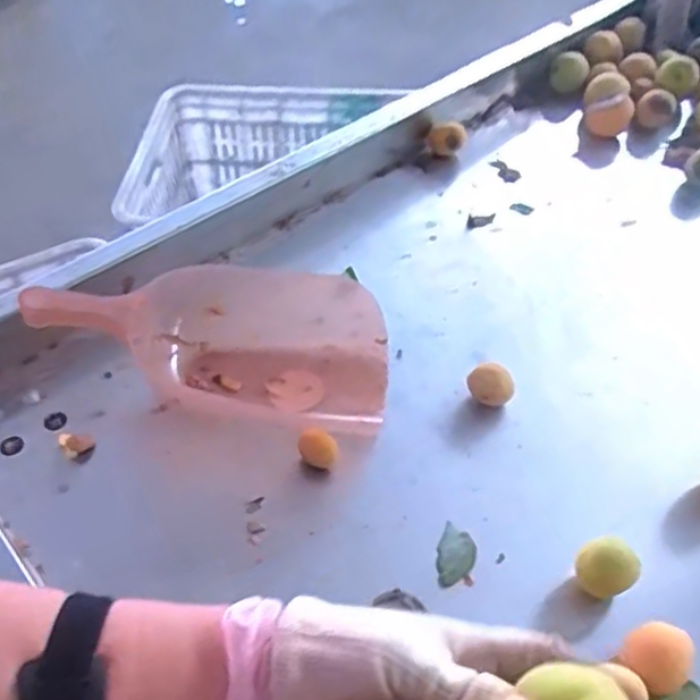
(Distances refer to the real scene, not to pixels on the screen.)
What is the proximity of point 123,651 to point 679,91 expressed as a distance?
34.20 inches

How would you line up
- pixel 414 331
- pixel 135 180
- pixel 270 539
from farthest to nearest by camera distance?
pixel 135 180 → pixel 414 331 → pixel 270 539

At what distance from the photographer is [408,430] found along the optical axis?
0.588 metres

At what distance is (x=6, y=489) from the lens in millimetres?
533

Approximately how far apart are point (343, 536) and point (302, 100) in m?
0.887

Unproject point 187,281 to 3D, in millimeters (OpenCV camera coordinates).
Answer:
(-138, -53, 617)

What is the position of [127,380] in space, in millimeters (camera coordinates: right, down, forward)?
(-193, 28, 617)

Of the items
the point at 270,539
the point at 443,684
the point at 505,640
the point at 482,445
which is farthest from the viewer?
the point at 482,445

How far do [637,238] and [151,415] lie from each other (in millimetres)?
494

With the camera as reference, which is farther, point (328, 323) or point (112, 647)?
point (328, 323)

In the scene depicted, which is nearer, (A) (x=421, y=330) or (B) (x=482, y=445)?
(B) (x=482, y=445)

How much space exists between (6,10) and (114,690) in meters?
2.264

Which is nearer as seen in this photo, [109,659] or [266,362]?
[109,659]

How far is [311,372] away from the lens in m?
0.625

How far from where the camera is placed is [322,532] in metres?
0.521

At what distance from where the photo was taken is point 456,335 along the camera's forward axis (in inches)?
26.14

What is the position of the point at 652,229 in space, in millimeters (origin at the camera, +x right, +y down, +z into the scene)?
(289, -108, 783)

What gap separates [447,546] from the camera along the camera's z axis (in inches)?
19.92

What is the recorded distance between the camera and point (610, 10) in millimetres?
982

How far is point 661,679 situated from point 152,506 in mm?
357

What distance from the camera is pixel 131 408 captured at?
0.594 metres

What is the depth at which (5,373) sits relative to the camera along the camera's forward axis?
0.616 meters

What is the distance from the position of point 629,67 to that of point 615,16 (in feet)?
0.283
